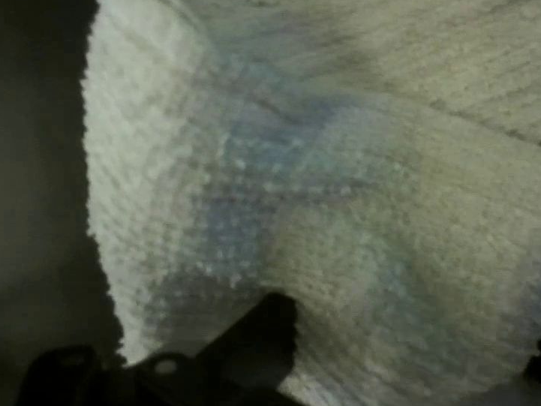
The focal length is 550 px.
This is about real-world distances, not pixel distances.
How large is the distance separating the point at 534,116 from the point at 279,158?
6.5cm

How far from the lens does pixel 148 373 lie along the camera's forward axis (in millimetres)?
100

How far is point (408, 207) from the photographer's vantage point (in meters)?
0.132

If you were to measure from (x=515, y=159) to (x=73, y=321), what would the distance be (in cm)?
12.7

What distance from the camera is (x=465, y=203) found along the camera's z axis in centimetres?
13.0

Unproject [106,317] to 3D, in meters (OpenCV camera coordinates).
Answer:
(-0.047, 0.033, 0.160)

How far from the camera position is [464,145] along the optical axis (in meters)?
0.134

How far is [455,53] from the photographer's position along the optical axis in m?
0.136

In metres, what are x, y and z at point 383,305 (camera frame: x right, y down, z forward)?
(0.027, 0.024, 0.128)

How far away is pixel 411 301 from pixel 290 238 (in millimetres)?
33

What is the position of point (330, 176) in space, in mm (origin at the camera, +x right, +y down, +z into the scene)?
(14, -6, 132)

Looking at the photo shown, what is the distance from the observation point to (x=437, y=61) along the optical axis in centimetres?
13.7

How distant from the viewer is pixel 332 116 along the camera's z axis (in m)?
0.135

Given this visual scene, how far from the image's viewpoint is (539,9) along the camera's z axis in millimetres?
134

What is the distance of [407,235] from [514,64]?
5.0 cm

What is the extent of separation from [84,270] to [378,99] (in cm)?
9.3

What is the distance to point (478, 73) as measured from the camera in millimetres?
136
